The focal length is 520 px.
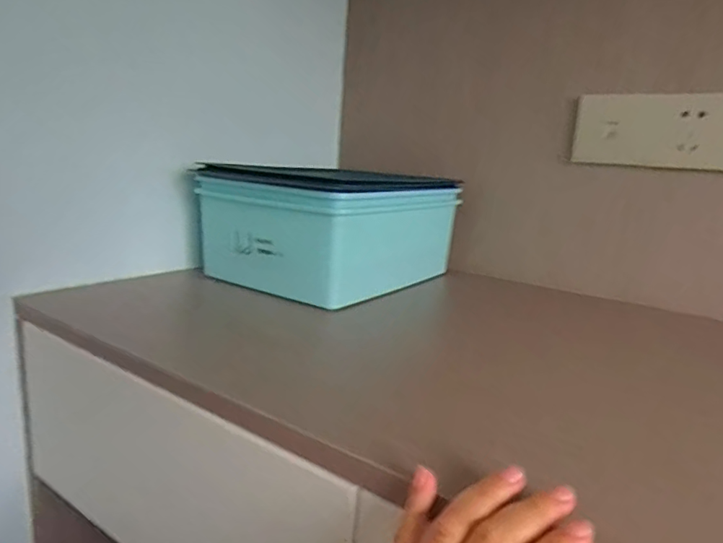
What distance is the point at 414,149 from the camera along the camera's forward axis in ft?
2.711

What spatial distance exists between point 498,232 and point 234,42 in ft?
1.510

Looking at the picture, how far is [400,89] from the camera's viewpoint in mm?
836

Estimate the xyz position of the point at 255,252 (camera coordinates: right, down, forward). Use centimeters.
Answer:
(-12.1, -2.2, 59.4)

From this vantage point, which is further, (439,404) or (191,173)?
(439,404)

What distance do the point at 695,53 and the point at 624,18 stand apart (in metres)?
0.095

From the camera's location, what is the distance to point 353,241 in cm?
55.1

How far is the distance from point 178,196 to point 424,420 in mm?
529

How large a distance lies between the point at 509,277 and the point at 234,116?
18.83 inches

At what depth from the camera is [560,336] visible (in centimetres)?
81.7

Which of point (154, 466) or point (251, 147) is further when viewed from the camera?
point (251, 147)

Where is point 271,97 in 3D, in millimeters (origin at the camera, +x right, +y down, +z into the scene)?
(-132, -256, 769)

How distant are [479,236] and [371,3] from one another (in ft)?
1.364

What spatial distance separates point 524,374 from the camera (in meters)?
0.844

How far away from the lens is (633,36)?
641 millimetres

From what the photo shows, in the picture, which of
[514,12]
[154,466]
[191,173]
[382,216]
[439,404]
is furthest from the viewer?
[439,404]

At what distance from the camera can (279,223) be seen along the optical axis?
566 mm

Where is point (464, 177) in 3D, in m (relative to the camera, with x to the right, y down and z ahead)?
(0.158, -0.144, 0.803)

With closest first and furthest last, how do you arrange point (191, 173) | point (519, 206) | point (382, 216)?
point (382, 216), point (191, 173), point (519, 206)

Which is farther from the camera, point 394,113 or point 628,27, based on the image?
point 394,113

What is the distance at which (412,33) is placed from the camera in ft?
2.704

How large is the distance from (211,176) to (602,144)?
48.9 cm

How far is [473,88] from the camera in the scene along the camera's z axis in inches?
29.78
